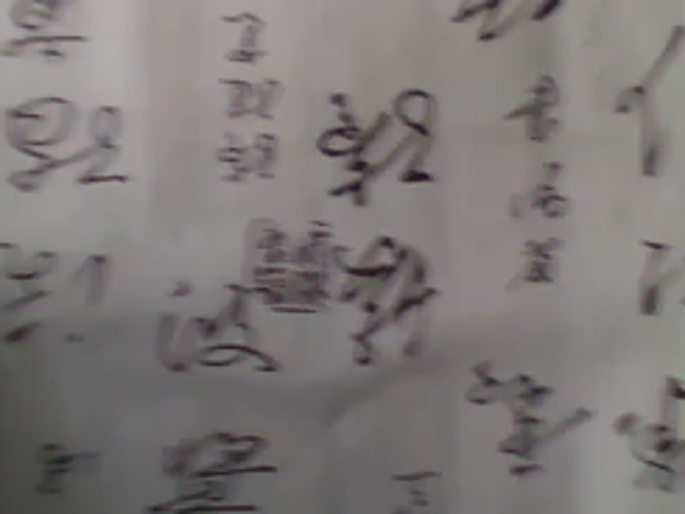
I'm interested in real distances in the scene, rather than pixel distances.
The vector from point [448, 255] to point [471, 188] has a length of 2.4 cm.
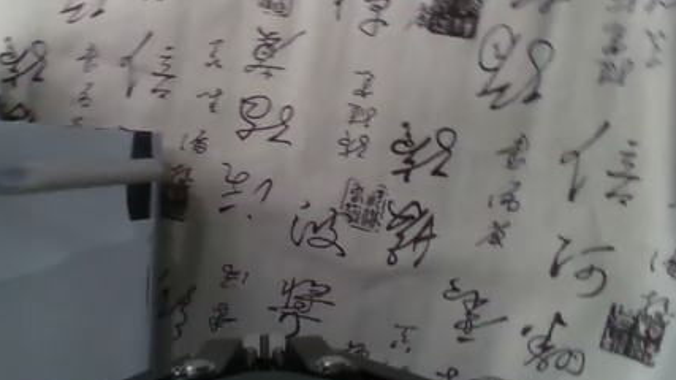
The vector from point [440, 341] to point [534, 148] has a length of 13.5 cm.
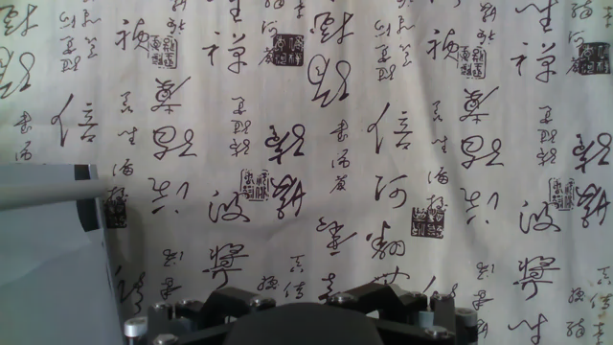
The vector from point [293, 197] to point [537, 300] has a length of 26.2 cm.
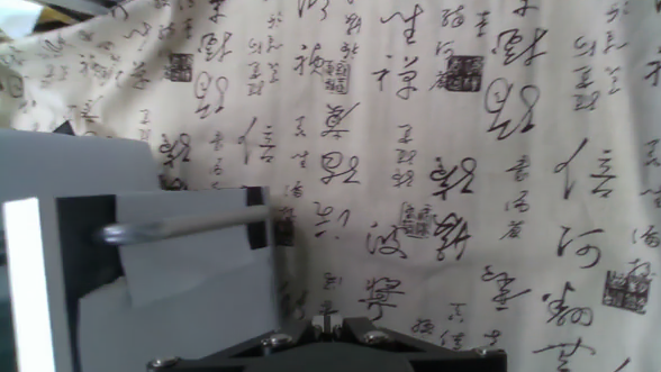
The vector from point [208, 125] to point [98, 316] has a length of 28.5 cm.
